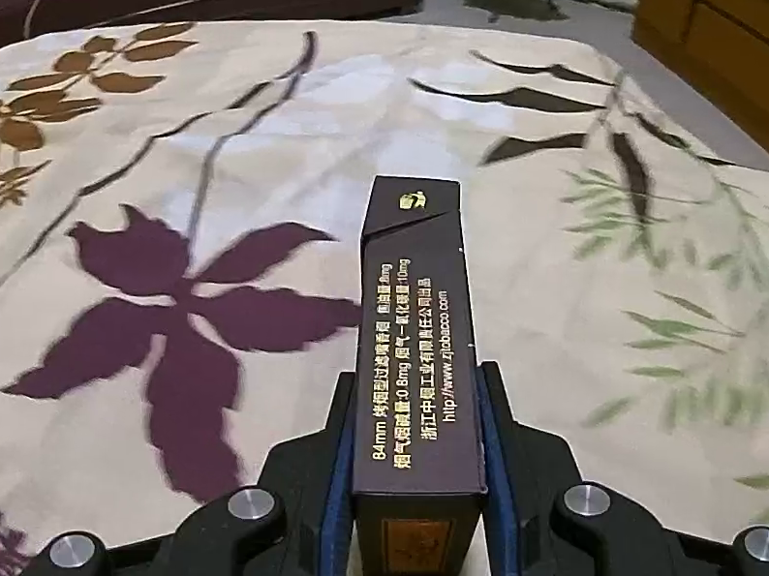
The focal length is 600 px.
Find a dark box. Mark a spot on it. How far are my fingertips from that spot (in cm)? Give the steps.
Where the fingertips would meet: at (414, 398), depth ≈ 13.1 cm
Dark box: at (415, 403), depth ≈ 10.1 cm
Ahead = object depth - fingertip depth = 10.1 - 13.1 = -3.0 cm
Right of the fingertips ≈ 0.0 cm
Down from the fingertips ≈ -0.7 cm
Distance = √(ahead² + right² + down²) = √((-3.0)² + 0.0² + (-0.7)²) = 3.1 cm
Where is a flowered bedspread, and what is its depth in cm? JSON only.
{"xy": [33, 293], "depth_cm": 18.9}
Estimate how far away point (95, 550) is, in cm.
6.4
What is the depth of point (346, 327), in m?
0.191
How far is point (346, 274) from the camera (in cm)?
20.8
